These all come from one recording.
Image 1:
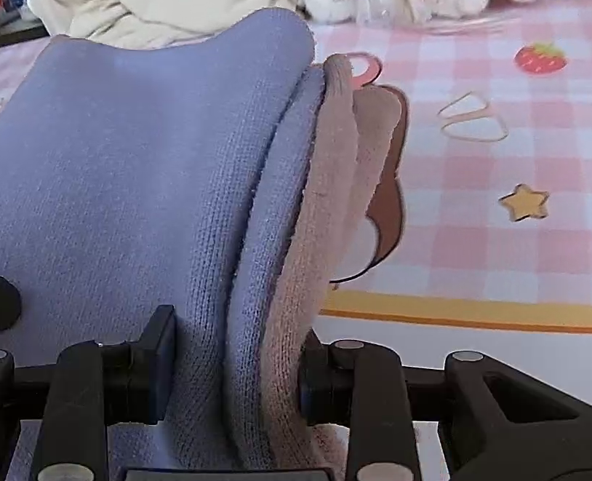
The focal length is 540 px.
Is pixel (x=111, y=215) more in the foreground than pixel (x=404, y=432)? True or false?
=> false
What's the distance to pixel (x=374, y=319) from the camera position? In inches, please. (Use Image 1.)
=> Pixel (x=374, y=319) sits about 9.6 inches away.
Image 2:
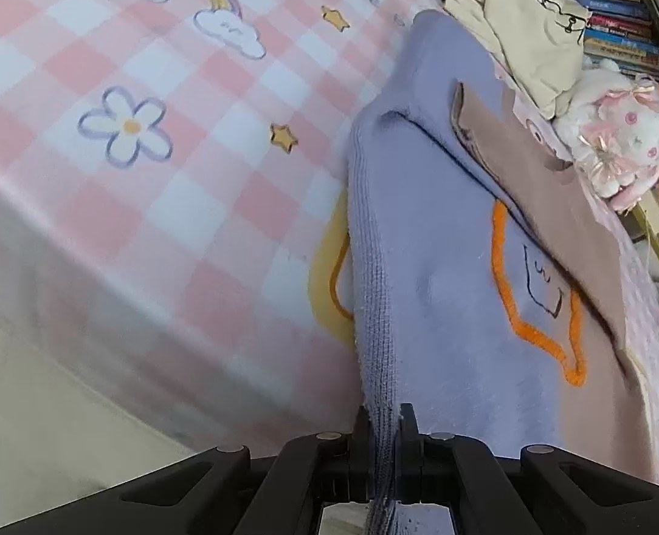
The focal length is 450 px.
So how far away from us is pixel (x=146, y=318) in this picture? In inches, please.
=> I'd estimate 5.7 inches.
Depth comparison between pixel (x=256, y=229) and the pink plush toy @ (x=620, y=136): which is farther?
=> Looks like the pink plush toy @ (x=620, y=136).
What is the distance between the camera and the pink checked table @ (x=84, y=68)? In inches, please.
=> That's 6.2 inches.
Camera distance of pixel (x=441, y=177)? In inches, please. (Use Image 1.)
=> That's 11.5 inches.
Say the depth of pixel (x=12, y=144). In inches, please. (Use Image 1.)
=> Maybe 7.0 inches.
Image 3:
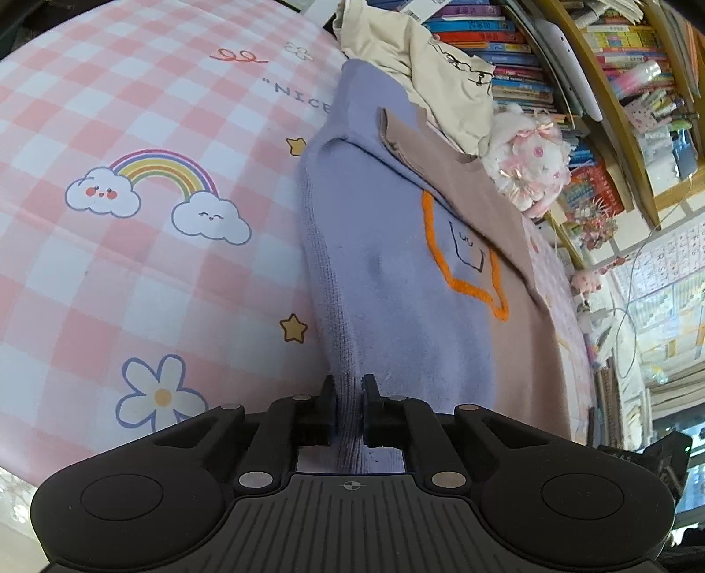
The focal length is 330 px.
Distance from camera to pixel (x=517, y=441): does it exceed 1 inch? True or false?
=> true
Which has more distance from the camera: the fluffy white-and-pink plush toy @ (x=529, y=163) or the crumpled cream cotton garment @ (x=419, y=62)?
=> That's the fluffy white-and-pink plush toy.
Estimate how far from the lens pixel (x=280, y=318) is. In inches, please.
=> It's roughly 6.6 inches from the lens.
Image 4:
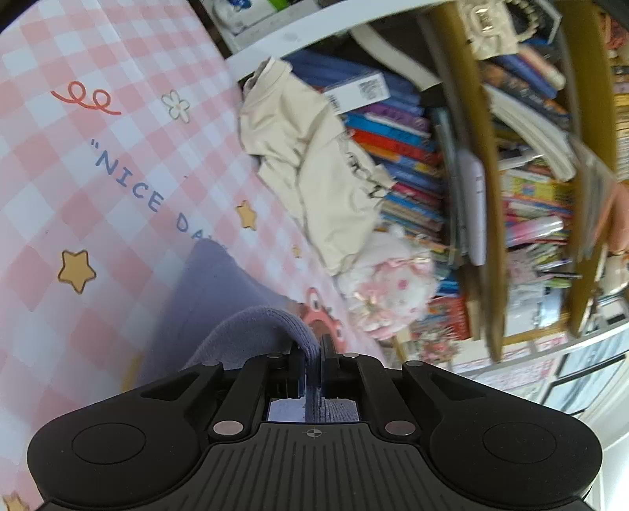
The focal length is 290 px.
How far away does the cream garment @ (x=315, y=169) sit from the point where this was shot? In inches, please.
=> About 16.0 inches.
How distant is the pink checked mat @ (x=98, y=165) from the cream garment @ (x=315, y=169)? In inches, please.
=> I get 11.9 inches.
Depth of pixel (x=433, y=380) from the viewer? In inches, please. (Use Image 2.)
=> Estimated at 7.2 inches.
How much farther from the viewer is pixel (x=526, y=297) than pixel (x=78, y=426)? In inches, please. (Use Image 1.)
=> Something like 6.4 inches.
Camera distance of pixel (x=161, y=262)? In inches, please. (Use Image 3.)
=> Its depth is about 5.3 inches.
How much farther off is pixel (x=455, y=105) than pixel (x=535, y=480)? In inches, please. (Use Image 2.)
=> It's 8.5 inches farther away.
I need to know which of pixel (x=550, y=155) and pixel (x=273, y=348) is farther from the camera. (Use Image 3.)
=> Pixel (x=550, y=155), I'd say.
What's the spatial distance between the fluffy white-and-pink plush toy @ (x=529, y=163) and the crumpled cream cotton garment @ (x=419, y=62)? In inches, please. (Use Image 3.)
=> Straight line: 10.3 inches.
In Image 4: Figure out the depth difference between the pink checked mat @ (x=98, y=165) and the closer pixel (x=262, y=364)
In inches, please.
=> Estimated 2.5 inches.
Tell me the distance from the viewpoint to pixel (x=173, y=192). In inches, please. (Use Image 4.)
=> Depth: 8.7 inches.
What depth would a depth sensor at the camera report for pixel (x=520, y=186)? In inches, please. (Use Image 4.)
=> The depth is 18.6 inches.
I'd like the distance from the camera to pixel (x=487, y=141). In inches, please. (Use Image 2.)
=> 11.8 inches.
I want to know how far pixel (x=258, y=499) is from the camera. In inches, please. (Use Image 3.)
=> Pixel (x=258, y=499) sits about 2.1 inches away.
